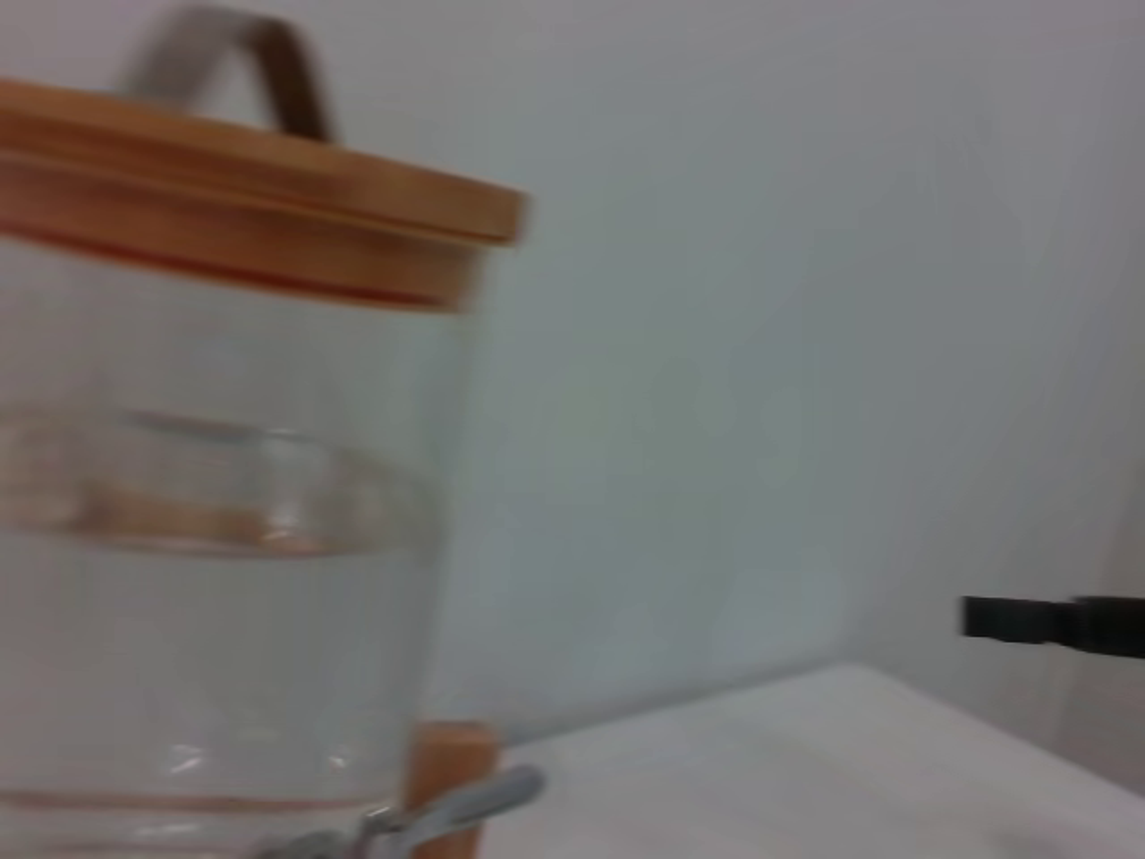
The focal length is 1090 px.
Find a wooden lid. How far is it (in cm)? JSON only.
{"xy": [113, 178], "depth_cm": 22.7}
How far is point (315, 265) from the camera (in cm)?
23.7
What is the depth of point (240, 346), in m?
0.247
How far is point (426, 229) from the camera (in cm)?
24.1
